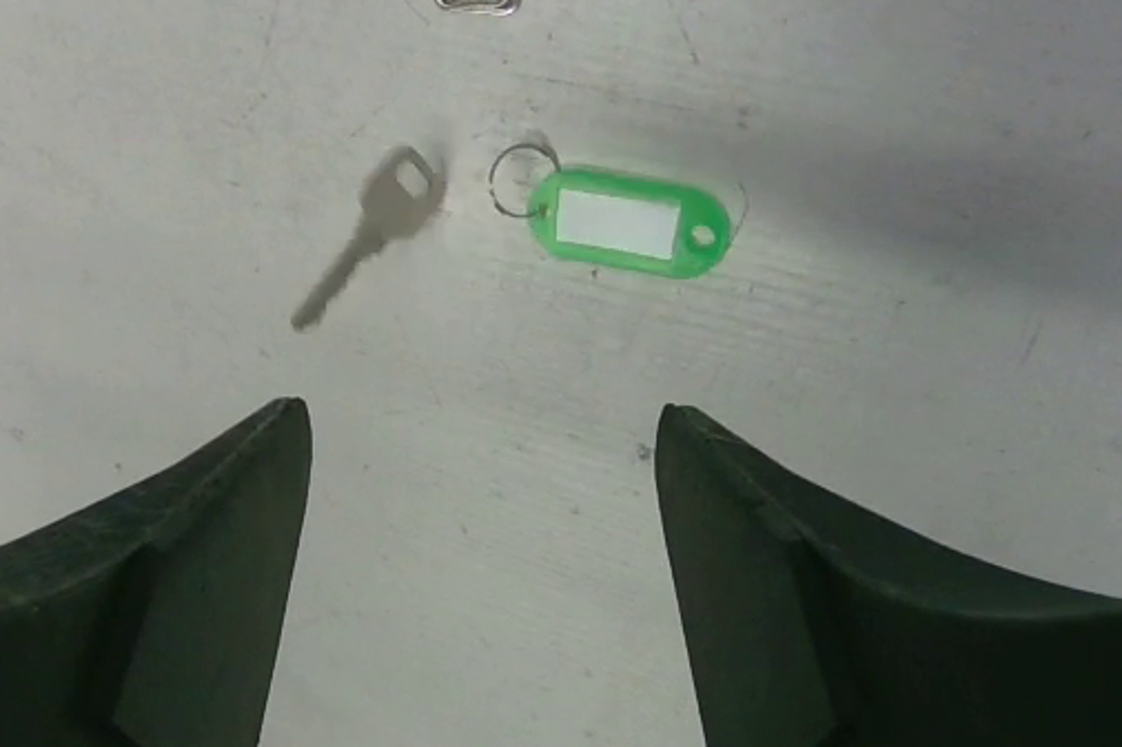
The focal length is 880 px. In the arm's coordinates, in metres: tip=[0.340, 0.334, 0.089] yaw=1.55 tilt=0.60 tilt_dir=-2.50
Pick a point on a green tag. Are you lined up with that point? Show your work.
Green tag: at (630, 218)
Going straight down, the gripper lands at: (615, 267)
Gap right in the picture: about 0.003 m
Gap up in the picture: about 0.013 m
Picture right, in the arm's axes = (cos(yaw), sin(yaw)) = (cos(1.55), sin(1.55)) = (0.021, 1.000)
Picture up, in the arm's axes = (-sin(yaw), cos(yaw)) = (-1.000, 0.021)
Move = gap right * picture right + gap up * picture up = 0.003 * (0.021, 1.000) + 0.013 * (-1.000, 0.021) = (-0.013, 0.003) m
Goal = tip + move = (0.340, 0.334) + (-0.013, 0.003) = (0.327, 0.337) m
Distance to move = sqrt((-0.013)^2 + 0.003^2) = 0.013 m
Lined up (within 0.02 m)? 0.013 < 0.02, so yes
